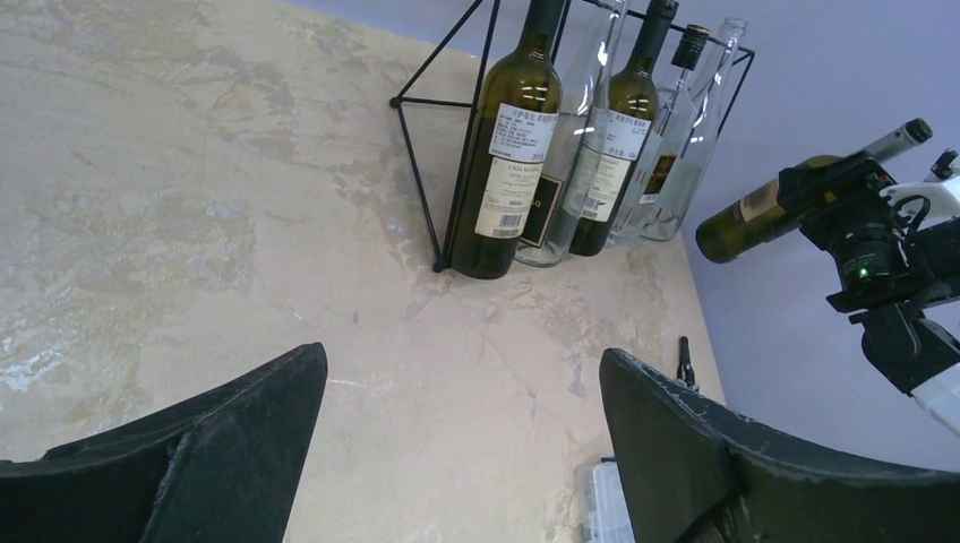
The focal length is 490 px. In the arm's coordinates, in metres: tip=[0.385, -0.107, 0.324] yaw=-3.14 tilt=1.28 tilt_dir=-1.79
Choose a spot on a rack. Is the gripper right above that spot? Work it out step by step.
Rack: at (442, 253)
Spot straight below the gripper: (240, 417)
Gap right in the picture ≈ 0.171 m
Gap up in the picture ≈ 0.182 m
Picture right, in the arm's axes = (cos(yaw), sin(yaw)) = (cos(-3.14), sin(-3.14)) = (-1.000, -0.002)
Picture up, in the arm's axes = (-sin(yaw), cos(yaw)) = (0.002, -1.000)
Move = gap right · picture right + gap up · picture up = 0.171 · (-1.000, -0.002) + 0.182 · (0.002, -1.000) = (-0.171, -0.182) m
Target = tip + move = (0.385, -0.107) + (-0.171, -0.182) = (0.214, -0.289) m
Distance to move = √((-0.171)² + (-0.182)²) = 0.250 m
Lined up (within 0.02 m)? 0.250 ≥ 0.02, so no
